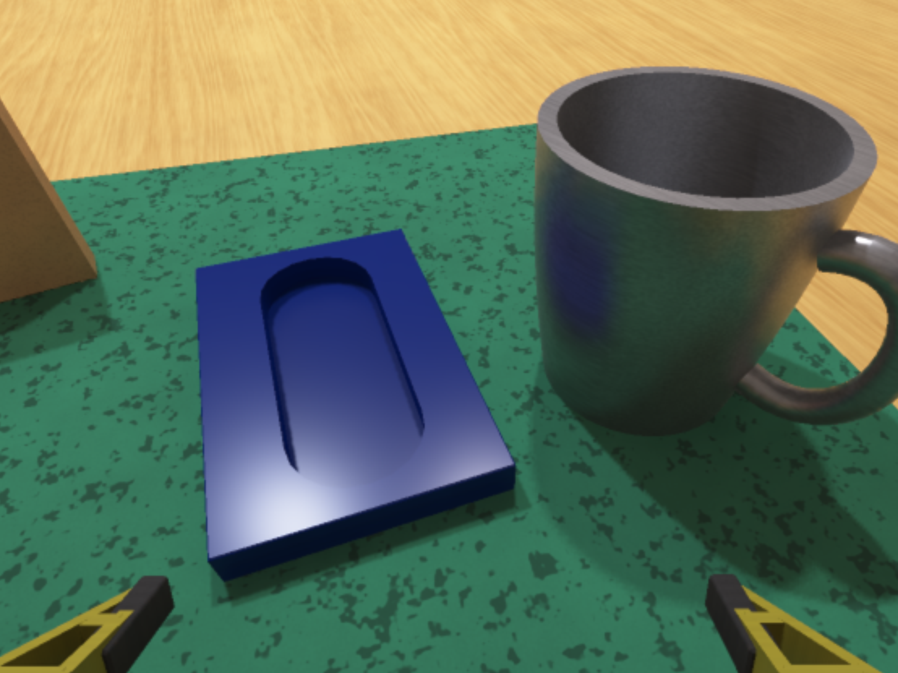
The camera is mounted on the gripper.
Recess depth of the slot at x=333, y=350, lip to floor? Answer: 10 mm
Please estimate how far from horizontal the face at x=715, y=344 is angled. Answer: 85 degrees
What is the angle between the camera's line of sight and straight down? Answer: 48 degrees
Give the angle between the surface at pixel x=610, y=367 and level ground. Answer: 83 degrees
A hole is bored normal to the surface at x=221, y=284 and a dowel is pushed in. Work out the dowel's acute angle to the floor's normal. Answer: 0 degrees
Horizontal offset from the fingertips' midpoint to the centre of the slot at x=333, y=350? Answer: 96 mm
